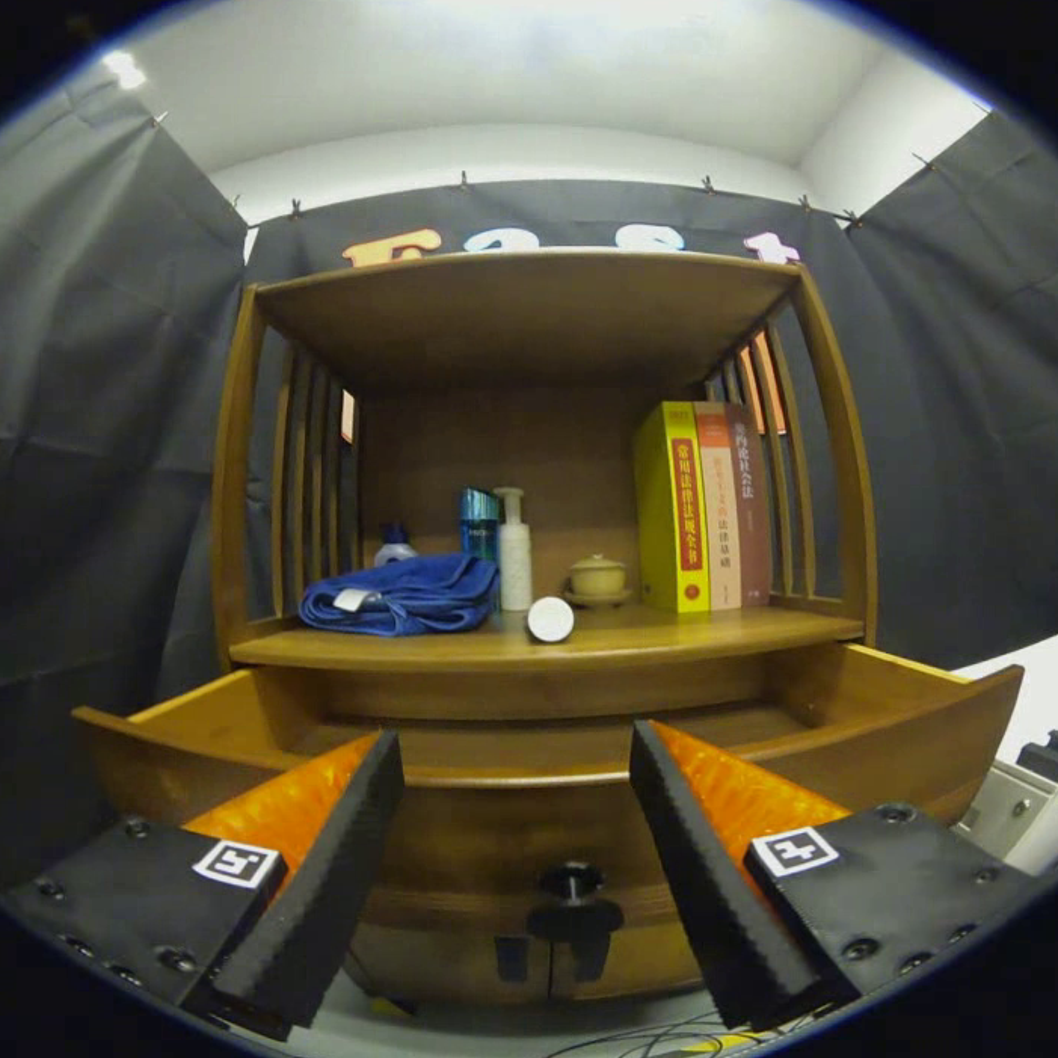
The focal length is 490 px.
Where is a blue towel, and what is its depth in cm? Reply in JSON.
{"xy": [429, 593], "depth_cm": 47.8}
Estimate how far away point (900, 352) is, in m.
1.021
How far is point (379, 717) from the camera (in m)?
0.504
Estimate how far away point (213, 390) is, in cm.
99.3
